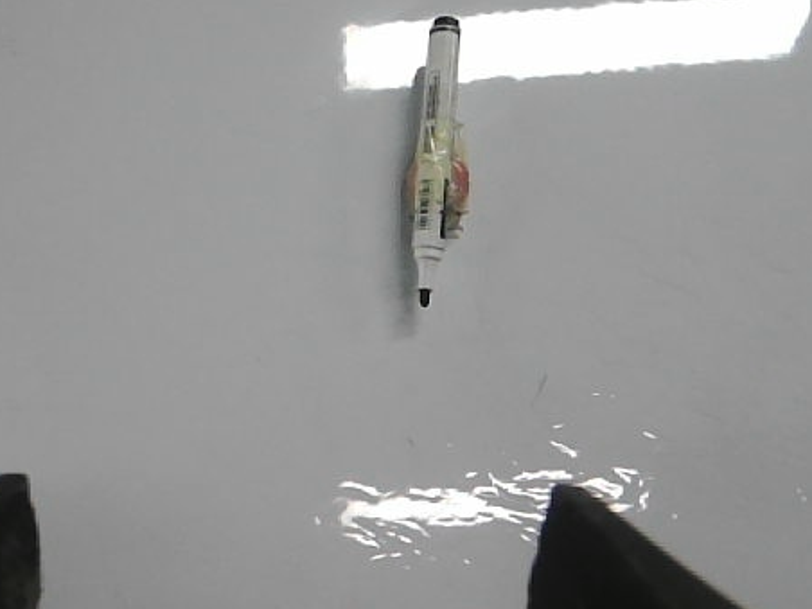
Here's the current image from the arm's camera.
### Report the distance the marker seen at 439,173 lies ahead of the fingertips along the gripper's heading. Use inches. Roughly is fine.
12 inches.

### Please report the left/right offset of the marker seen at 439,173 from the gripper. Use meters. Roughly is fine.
Right by 0.07 meters.

